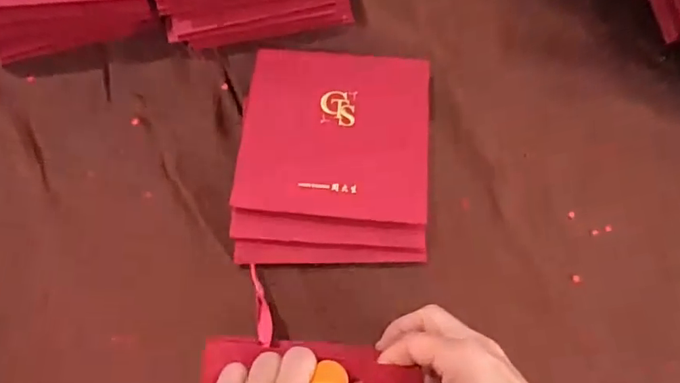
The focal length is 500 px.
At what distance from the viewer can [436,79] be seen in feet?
1.387

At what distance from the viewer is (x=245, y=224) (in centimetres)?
35.6

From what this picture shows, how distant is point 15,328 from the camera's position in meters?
0.353

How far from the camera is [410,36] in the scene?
44.2 cm

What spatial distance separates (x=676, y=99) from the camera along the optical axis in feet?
1.422

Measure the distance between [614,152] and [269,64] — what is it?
289mm

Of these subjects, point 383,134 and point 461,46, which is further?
point 461,46

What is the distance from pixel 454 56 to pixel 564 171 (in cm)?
13.1

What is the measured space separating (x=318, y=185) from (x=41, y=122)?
9.36 inches

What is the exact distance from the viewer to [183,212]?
385 mm

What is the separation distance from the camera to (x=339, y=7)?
1.333 feet

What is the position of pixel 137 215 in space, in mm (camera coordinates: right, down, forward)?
(-155, 18, 382)

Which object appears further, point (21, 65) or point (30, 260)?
point (21, 65)

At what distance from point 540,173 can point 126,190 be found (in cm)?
32.4

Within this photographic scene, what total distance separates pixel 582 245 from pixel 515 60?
16.3 centimetres

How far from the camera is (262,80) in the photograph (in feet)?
1.290

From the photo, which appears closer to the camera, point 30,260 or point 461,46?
point 30,260

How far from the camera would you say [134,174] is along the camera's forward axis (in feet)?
1.281

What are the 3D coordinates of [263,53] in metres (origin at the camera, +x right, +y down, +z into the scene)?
(-0.063, -0.113, 0.410)

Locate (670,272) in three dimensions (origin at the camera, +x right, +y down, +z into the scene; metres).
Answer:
(0.250, 0.061, 0.388)

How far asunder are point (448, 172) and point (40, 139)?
329mm
